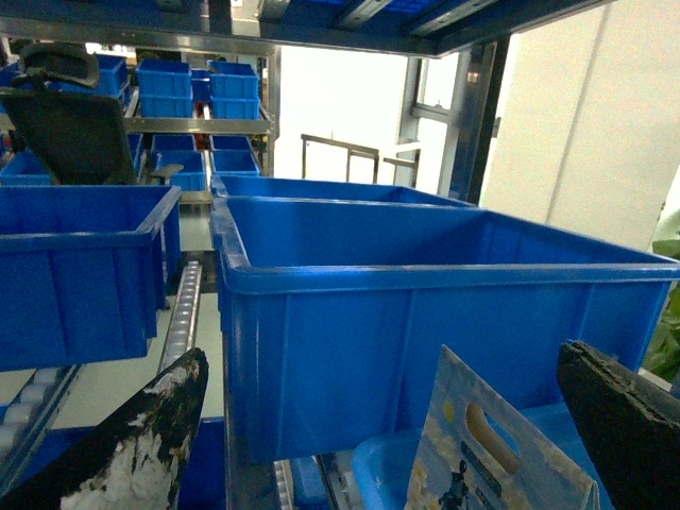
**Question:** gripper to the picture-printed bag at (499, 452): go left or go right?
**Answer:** right

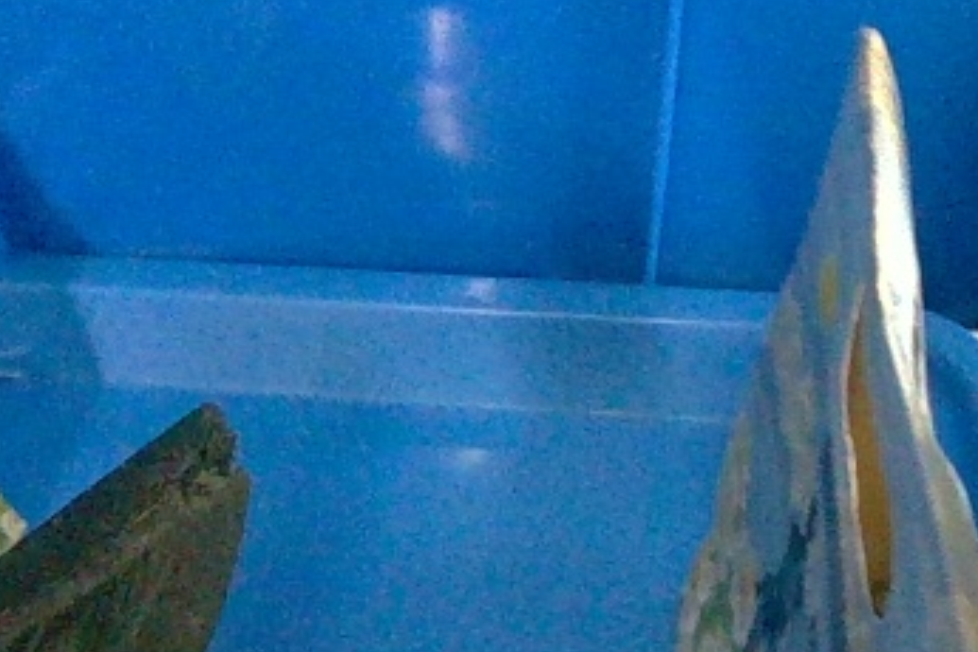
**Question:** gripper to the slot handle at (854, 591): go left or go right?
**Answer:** right

